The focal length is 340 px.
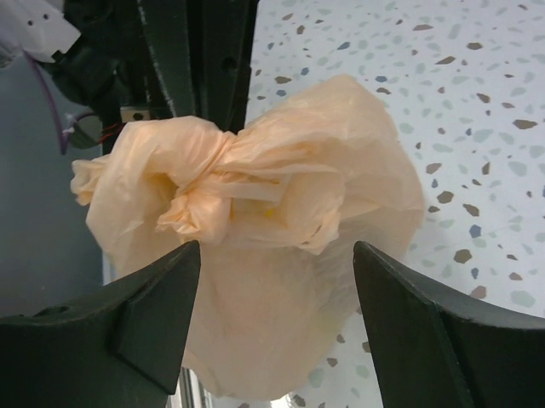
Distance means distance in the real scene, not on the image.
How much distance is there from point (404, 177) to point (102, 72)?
423mm

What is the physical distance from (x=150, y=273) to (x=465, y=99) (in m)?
0.46

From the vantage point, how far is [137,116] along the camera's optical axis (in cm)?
20.8

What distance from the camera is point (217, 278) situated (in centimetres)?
22.4

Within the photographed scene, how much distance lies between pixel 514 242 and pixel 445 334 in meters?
0.36

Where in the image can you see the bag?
(281, 331)

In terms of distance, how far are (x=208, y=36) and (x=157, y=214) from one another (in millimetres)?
88

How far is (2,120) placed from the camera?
0.61m

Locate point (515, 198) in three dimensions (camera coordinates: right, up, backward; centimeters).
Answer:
(26.5, 1.2, -37.2)

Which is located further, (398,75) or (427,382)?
(398,75)

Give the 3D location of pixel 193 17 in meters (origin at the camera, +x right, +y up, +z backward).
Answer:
(-0.041, 0.091, -0.157)

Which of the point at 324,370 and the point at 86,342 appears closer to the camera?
the point at 86,342

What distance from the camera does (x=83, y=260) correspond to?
45.5 cm

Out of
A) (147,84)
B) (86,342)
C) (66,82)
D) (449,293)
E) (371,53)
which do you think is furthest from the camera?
(371,53)

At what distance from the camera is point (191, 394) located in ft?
1.19

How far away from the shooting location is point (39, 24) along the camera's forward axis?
1.228 feet

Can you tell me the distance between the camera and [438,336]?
0.07 meters

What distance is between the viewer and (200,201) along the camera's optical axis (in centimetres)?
14.9
